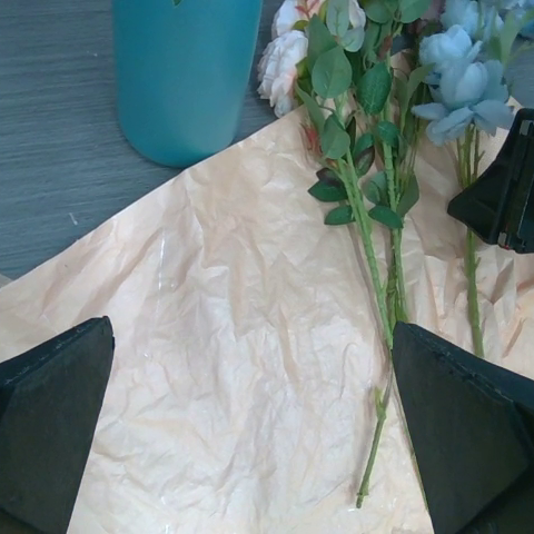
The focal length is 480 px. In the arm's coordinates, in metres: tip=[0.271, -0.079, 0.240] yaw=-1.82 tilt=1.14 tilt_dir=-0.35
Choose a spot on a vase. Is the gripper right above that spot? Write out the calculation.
Vase: pixel (185, 43)
Spot straight below the gripper: (193, 367)
Error right in the picture ≈ -0.021 m
Error up in the picture ≈ 0.161 m
Picture right, in the arm's axes = (cos(yaw), sin(yaw)) = (cos(-1.82), sin(-1.82)) = (-0.247, -0.969)
Picture up, in the arm's axes = (-sin(yaw), cos(yaw)) = (0.969, -0.247)
Move = error right × picture right + error up × picture up = -0.021 × (-0.247, -0.969) + 0.161 × (0.969, -0.247) = (0.161, -0.019) m
Goal = tip + move = (0.271, -0.079) + (0.161, -0.019) = (0.432, -0.098) m
Distance to move = √(0.161² + (-0.019)²) = 0.162 m
Lined up (within 0.02 m)? 0.162 ≥ 0.02, so no
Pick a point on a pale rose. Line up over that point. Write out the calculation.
Pale rose: pixel (287, 50)
Spot straight below the gripper: (193, 367)
Error right in the picture ≈ 0.061 m
Error up in the picture ≈ 0.243 m
Picture right, in the arm's axes = (cos(yaw), sin(yaw)) = (cos(-1.82), sin(-1.82)) = (-0.247, -0.969)
Picture up, in the arm's axes = (-sin(yaw), cos(yaw)) = (0.969, -0.247)
Move = error right × picture right + error up × picture up = 0.061 × (-0.247, -0.969) + 0.243 × (0.969, -0.247) = (0.220, -0.119) m
Goal = tip + move = (0.271, -0.079) + (0.220, -0.119) = (0.491, -0.198) m
Distance to move = √(0.220² + (-0.119)²) = 0.250 m
Lined up to begin with (within 0.02 m)? 0.250 ≥ 0.02, so no
